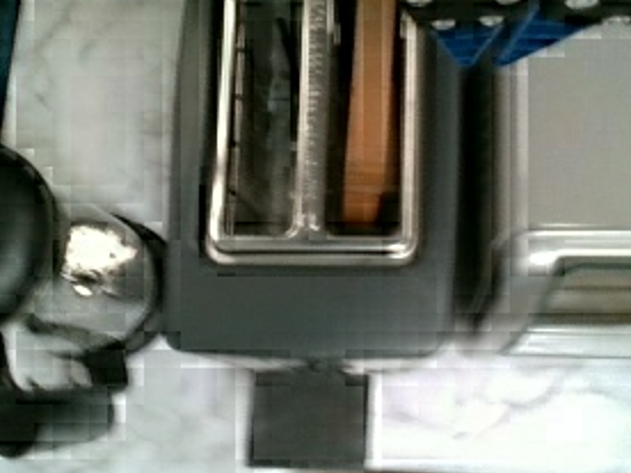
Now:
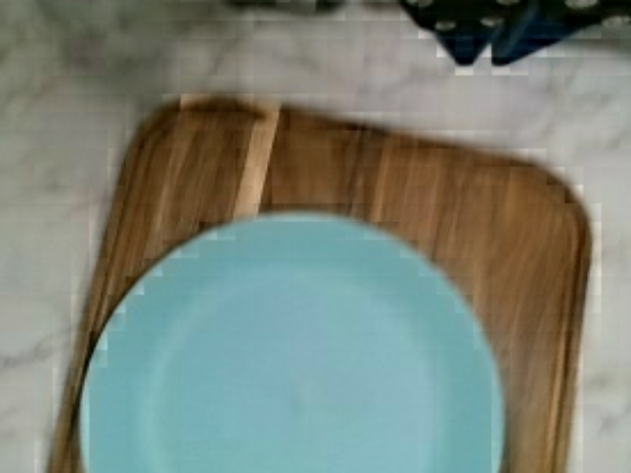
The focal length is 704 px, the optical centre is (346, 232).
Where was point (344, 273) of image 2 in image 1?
out of view
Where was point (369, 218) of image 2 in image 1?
out of view
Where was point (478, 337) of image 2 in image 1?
out of view
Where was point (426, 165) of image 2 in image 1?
out of view
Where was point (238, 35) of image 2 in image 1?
hidden
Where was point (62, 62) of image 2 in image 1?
[160, 460]
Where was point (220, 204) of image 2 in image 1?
out of view
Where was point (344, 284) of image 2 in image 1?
out of view
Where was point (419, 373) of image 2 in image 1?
out of view
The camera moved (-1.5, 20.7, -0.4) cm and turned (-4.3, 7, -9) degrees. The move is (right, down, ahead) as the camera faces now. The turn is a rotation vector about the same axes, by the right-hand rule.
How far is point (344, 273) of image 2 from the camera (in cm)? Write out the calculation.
In image 1: out of view, so can't triangulate
Depth ≈ 44.9 cm
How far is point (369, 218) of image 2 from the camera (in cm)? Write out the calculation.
In image 1: out of view, so can't triangulate
Depth ≈ 46.7 cm
